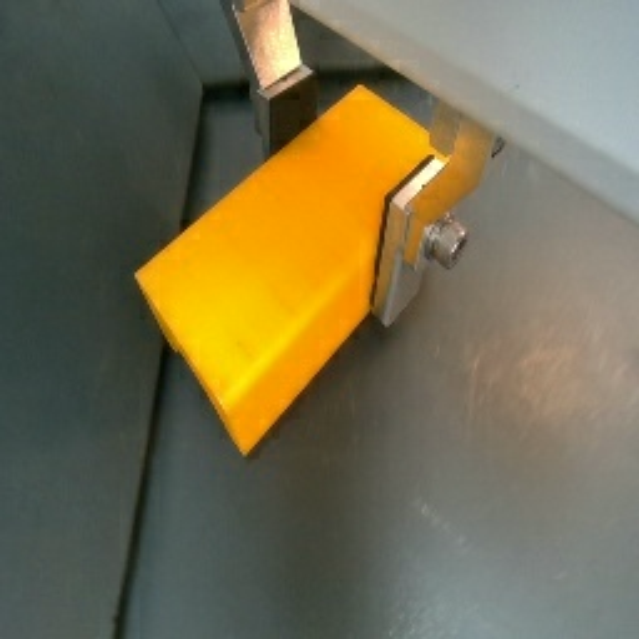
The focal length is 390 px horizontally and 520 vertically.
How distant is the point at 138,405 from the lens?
5.03 inches

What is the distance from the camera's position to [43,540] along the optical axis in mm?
98

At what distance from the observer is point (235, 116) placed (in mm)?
214

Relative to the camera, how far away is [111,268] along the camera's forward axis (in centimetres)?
13.6

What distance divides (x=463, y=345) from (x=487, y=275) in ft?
0.095

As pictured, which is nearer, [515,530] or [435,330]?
[515,530]

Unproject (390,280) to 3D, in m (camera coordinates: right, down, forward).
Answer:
(0.025, -0.010, 0.124)

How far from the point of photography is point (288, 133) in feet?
0.479

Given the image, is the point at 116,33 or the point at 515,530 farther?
the point at 116,33

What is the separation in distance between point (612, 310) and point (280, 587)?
0.142m

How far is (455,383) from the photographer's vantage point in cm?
13.8

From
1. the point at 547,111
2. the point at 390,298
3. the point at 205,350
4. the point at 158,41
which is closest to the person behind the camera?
the point at 547,111

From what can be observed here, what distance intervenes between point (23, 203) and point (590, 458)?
0.189 meters

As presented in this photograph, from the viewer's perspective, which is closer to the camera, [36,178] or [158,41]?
[36,178]

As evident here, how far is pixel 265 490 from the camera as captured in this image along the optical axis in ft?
0.412

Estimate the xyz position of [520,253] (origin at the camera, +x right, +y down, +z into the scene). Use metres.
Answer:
(0.087, -0.022, 0.162)

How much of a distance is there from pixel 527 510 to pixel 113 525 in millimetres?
123

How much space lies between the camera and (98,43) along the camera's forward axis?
0.165m

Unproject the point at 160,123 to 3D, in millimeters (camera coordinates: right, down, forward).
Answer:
(-69, -68, 178)

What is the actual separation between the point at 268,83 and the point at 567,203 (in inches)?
5.38

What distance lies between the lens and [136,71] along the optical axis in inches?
6.95

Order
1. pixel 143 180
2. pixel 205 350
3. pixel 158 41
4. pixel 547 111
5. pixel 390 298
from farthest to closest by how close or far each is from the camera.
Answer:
pixel 158 41 → pixel 143 180 → pixel 390 298 → pixel 205 350 → pixel 547 111

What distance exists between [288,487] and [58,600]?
0.064 metres
